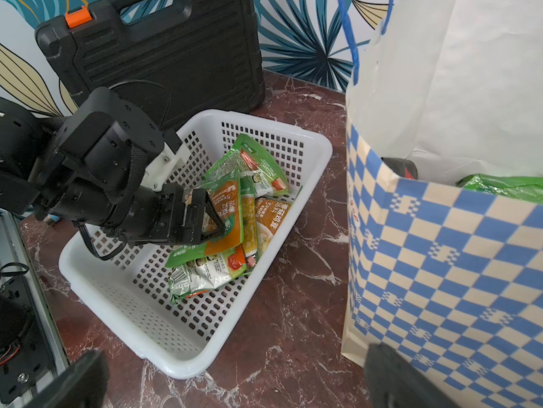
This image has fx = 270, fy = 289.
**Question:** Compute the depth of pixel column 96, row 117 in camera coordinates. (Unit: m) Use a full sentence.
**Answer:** Pixel column 96, row 117 appears at a camera distance of 0.200 meters.

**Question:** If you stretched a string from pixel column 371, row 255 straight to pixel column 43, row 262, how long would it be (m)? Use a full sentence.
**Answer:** The real-world distance between pixel column 371, row 255 and pixel column 43, row 262 is approximately 0.570 meters.

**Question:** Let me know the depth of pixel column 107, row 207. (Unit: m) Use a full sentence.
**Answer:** Seen from the camera, pixel column 107, row 207 lies at a depth of 0.257 meters.

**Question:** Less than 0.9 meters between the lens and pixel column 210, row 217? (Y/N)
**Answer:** Y.

